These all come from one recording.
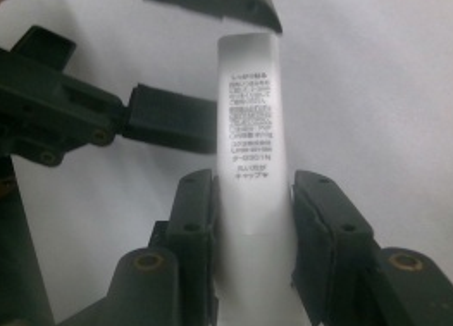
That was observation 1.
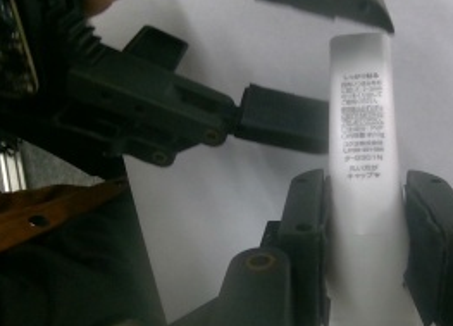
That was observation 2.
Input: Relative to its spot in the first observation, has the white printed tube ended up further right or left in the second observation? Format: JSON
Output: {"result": "right"}
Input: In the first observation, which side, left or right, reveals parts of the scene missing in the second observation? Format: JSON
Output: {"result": "right"}
